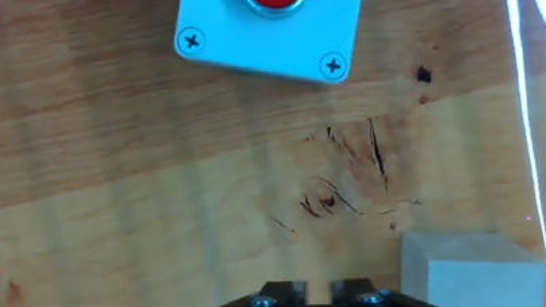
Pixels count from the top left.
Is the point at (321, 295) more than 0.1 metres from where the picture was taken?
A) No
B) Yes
B
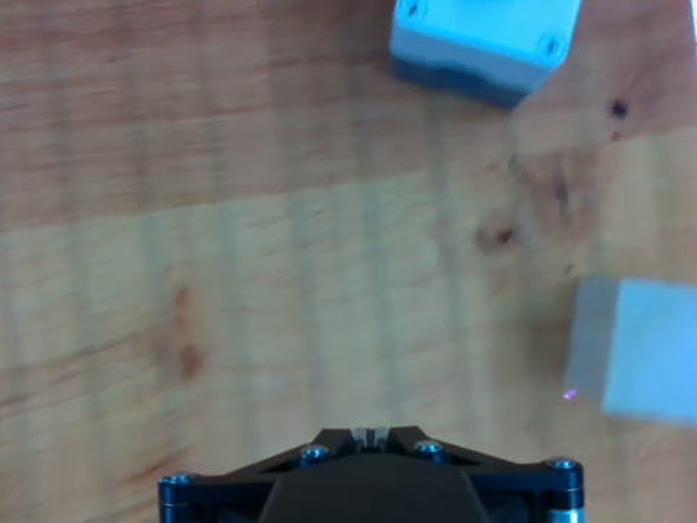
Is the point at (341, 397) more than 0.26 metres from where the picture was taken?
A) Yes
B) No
A
